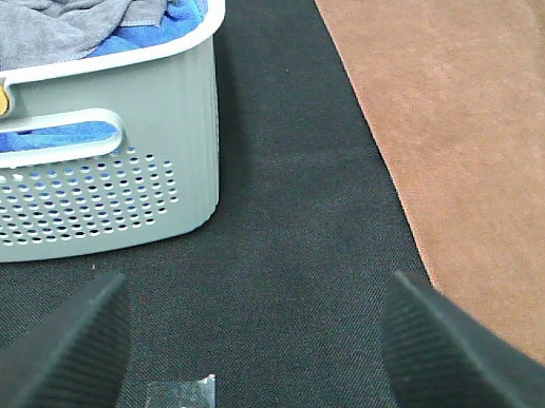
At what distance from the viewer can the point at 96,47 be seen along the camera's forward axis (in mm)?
507

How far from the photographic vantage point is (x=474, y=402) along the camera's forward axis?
0.268 feet

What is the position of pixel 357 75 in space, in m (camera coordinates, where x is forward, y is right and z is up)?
(0.557, 0.091, 0.139)

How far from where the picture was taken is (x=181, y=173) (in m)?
0.367

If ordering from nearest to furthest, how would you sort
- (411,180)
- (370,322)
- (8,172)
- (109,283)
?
1. (109,283)
2. (8,172)
3. (370,322)
4. (411,180)

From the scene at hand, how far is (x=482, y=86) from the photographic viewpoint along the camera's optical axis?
1.795 ft

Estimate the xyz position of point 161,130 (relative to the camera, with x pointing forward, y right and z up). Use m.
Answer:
(0.325, -0.070, 0.047)

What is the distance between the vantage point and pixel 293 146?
495 millimetres

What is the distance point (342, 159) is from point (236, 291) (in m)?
0.166

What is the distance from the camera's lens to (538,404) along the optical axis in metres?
0.072

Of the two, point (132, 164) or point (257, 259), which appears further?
point (257, 259)

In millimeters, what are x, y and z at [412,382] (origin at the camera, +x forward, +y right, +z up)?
(107, 28, -35)

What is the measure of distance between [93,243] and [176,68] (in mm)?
175

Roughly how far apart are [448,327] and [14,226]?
1.144ft

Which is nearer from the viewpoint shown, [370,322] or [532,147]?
[370,322]

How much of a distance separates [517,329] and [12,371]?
382 mm

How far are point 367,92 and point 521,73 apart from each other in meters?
0.168

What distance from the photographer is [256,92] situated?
1.775 feet

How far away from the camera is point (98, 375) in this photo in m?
0.100

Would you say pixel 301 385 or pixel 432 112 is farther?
pixel 432 112

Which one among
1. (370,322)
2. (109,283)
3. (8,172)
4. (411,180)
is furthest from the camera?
(411,180)

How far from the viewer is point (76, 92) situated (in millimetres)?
281

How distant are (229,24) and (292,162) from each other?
23.2 cm
